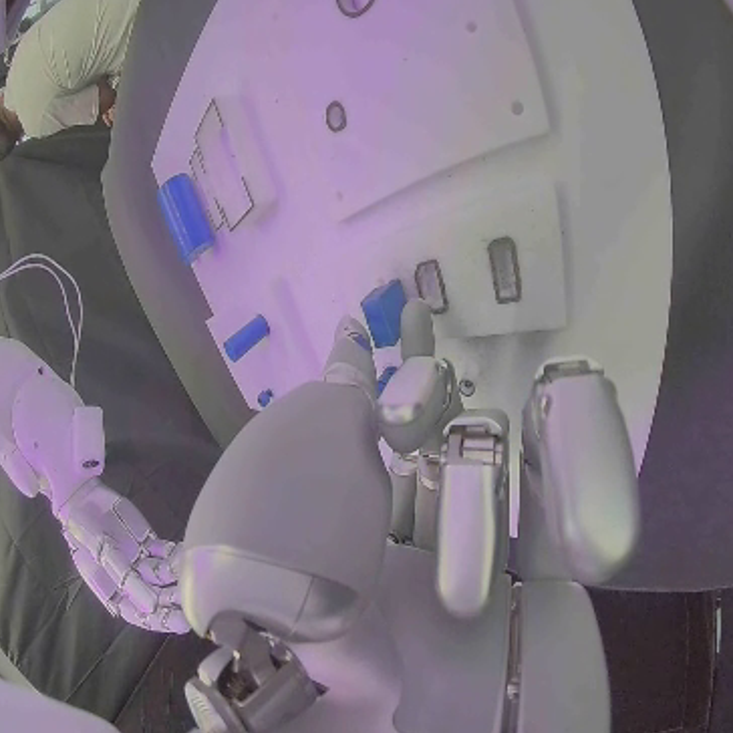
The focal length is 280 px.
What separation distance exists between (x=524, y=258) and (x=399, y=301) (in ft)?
0.20

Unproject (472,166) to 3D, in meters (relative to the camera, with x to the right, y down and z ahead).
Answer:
(0.046, -0.070, 0.102)

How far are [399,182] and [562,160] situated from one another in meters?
0.07

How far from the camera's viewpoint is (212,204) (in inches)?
7.19

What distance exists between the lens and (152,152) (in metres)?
0.22

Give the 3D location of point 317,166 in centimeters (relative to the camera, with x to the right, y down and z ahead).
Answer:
(-2.7, -8.9, 13.6)

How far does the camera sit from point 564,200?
87mm

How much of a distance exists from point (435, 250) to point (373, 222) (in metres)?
0.04

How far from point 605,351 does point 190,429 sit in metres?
1.24

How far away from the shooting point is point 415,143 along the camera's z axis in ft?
0.34

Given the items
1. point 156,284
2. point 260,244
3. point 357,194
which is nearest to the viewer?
point 357,194

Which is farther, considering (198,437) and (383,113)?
(198,437)

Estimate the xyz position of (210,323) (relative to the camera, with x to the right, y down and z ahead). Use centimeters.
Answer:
(-17.6, -4.1, 27.7)

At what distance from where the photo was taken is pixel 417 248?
5.02 inches

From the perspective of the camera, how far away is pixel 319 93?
4.46 inches

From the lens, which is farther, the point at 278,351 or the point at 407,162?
the point at 278,351

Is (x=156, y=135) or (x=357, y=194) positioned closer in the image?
(x=357, y=194)

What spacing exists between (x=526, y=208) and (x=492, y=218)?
0.049ft

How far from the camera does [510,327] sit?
11.9 cm

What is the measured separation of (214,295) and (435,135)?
0.850 ft

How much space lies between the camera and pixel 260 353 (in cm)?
24.3

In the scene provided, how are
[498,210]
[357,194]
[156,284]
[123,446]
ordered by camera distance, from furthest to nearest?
[123,446], [156,284], [357,194], [498,210]

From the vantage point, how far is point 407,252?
132 millimetres
